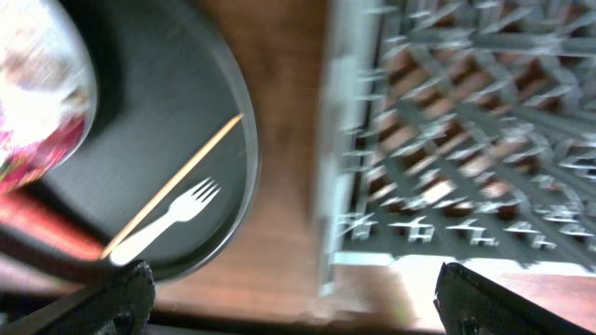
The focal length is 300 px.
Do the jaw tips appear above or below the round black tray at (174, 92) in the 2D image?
below
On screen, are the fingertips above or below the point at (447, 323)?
above
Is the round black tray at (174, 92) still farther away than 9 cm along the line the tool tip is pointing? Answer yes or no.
yes
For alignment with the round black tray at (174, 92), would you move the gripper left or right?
left
